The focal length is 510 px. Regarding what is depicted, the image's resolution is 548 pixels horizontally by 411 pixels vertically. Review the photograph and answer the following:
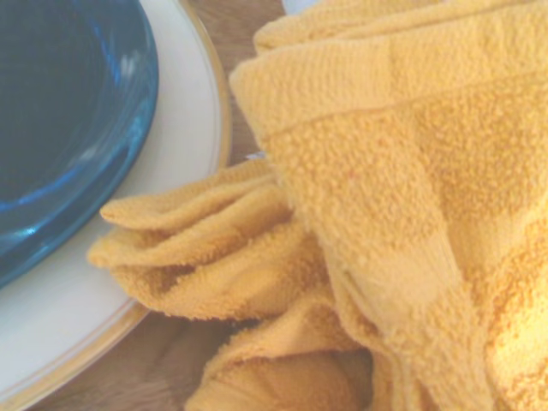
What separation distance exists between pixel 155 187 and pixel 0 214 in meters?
0.050

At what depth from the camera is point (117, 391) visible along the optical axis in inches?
6.48

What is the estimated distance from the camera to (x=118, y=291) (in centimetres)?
17.0

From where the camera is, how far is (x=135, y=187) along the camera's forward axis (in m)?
0.187

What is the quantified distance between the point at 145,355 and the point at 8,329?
0.138 feet

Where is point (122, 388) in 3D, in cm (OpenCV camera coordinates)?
(-5.1, 5.8, 16.6)

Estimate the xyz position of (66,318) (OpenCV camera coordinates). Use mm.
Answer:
(-68, 35, 163)

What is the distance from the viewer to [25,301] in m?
0.163

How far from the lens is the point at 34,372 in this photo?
0.153 m

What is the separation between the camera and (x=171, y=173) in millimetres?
193

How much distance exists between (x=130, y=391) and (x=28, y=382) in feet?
0.100

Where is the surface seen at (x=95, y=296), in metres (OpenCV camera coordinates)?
(-0.060, 0.029, 0.168)

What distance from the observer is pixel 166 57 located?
217 millimetres

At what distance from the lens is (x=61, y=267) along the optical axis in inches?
6.71

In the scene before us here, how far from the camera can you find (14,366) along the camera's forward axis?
0.152 meters
